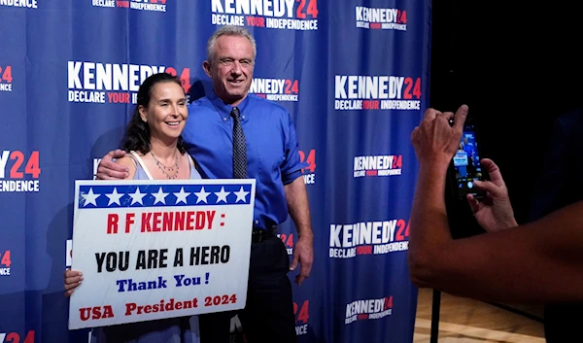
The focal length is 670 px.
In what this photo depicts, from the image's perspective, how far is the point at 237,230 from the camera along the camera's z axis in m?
2.58

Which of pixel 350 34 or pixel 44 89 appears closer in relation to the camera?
pixel 44 89

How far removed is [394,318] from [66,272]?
7.39ft

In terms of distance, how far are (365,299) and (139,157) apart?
186 centimetres

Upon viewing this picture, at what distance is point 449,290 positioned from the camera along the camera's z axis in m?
1.15

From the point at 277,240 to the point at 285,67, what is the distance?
1.04m

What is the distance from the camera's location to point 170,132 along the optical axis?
8.66 feet

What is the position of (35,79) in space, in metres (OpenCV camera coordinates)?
(-1.13, -0.41, 2.96)

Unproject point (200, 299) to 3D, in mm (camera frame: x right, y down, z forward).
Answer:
(-347, 489, 2549)

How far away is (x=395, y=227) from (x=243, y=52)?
160 cm

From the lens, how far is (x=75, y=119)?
3.05m

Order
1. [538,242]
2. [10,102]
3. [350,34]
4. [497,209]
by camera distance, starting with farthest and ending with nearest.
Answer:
1. [350,34]
2. [10,102]
3. [497,209]
4. [538,242]

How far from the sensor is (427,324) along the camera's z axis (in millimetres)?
4871

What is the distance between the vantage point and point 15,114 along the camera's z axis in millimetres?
2926

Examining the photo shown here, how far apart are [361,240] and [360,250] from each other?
2.3 inches

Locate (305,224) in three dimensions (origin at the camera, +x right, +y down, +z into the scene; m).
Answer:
(0.07, 0.25, 3.13)

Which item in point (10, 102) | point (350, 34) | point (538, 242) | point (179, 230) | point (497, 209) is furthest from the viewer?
point (350, 34)

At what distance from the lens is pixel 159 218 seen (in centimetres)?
244

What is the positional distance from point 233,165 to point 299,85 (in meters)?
0.90

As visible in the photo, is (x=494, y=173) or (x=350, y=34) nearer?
(x=494, y=173)

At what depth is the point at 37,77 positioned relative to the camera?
9.70ft

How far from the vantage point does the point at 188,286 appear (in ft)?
8.29

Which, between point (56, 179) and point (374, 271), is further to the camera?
point (374, 271)
